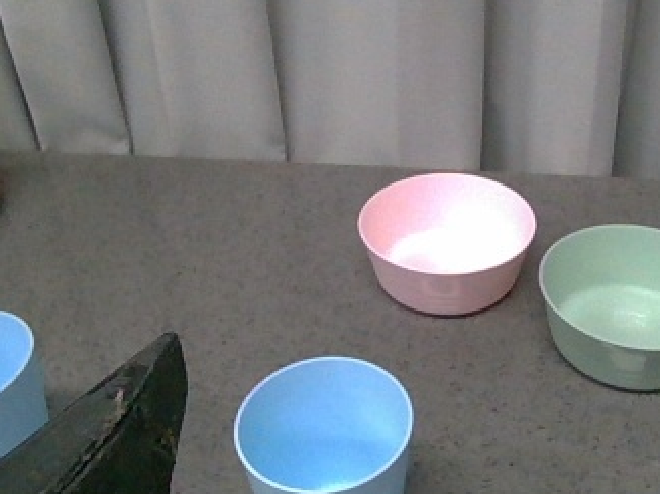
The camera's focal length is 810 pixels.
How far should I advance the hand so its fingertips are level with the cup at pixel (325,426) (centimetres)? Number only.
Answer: 20.6
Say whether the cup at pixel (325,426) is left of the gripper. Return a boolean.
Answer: true
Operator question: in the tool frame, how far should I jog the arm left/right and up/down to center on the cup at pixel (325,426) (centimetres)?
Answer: left: 6.2, down: 23.8
